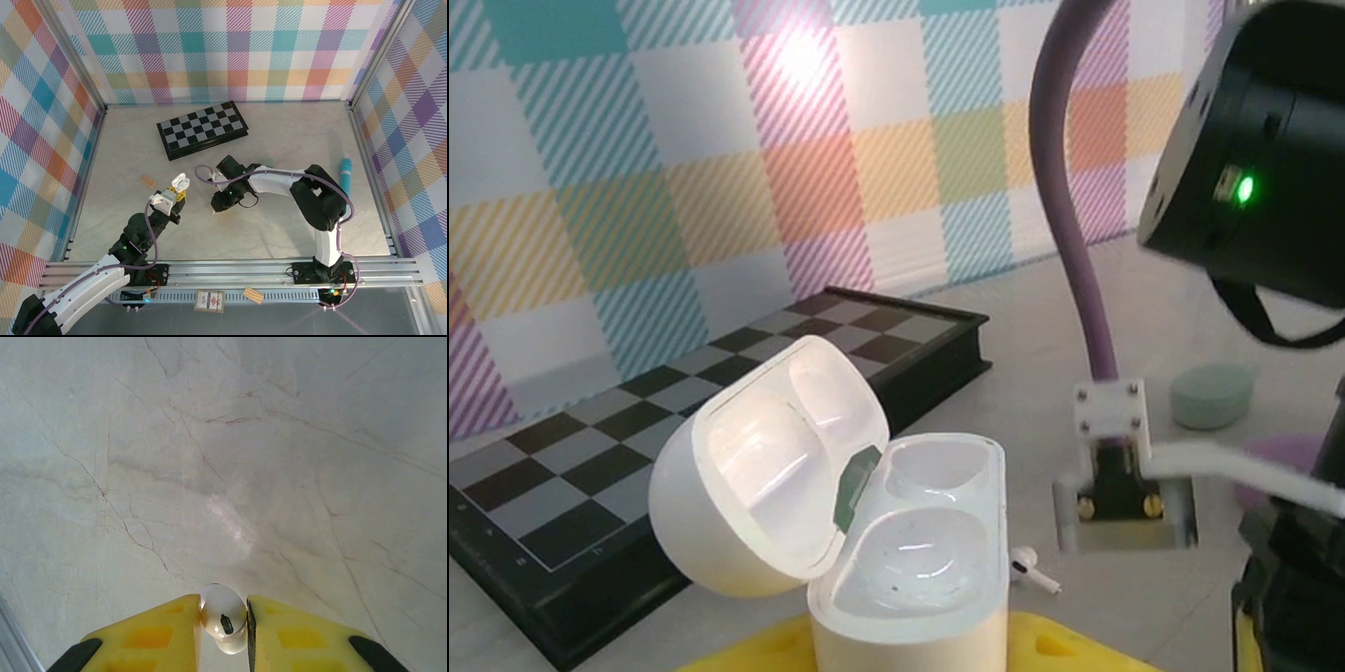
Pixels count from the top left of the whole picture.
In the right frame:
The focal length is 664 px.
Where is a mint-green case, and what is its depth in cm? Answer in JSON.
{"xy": [1210, 394], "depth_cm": 40.6}
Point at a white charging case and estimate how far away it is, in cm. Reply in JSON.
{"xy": [901, 647], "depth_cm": 5.9}
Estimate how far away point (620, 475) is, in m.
0.370
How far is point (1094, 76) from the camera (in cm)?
73.3
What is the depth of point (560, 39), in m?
0.493
